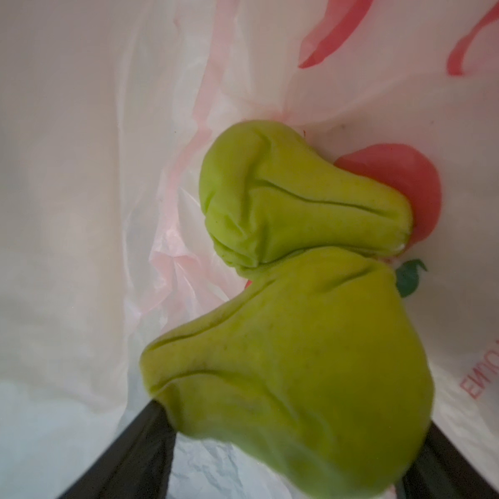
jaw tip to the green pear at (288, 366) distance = 34 millimetres
